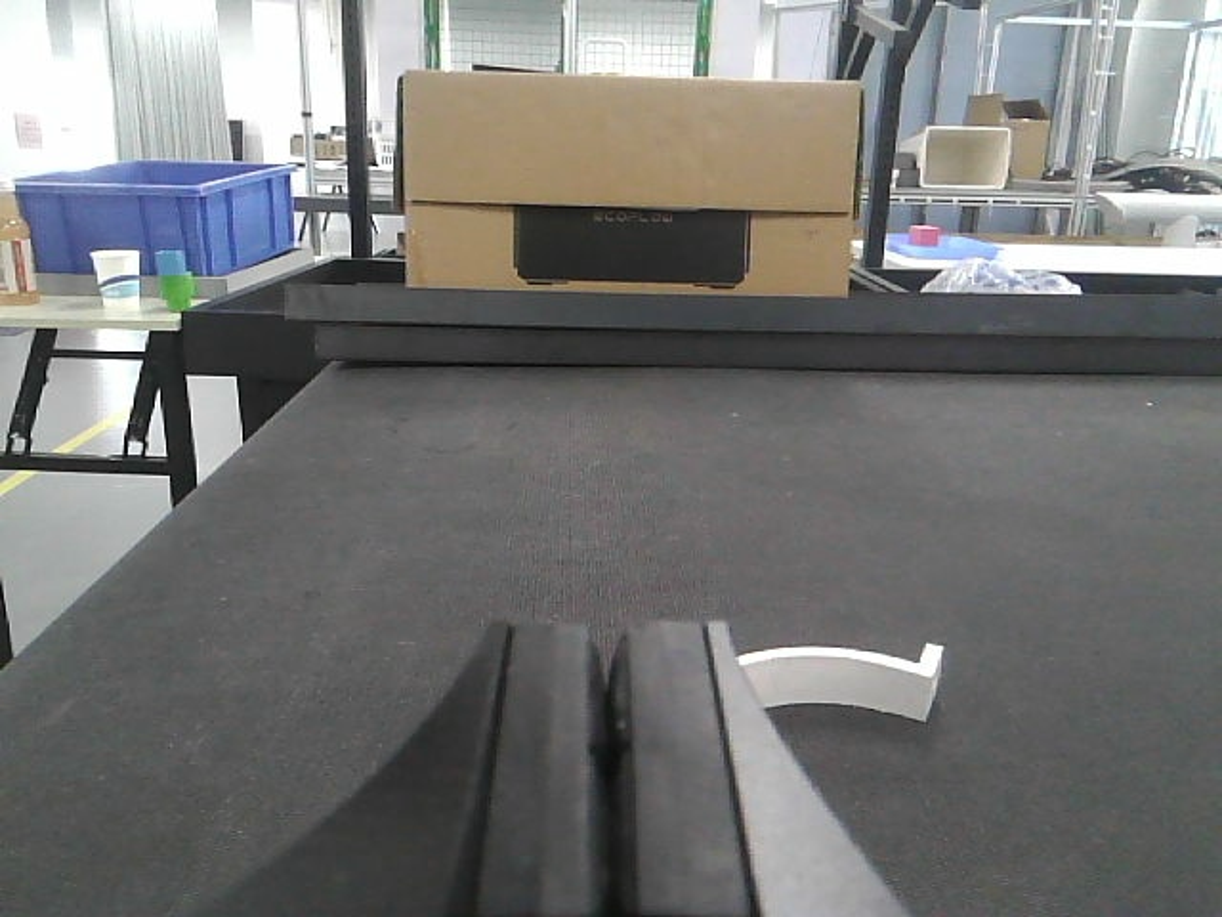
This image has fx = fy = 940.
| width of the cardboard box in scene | 20.6 cm |
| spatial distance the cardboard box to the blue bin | 86.9 cm |
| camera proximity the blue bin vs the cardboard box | the cardboard box |
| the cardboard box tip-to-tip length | 45.7 cm |
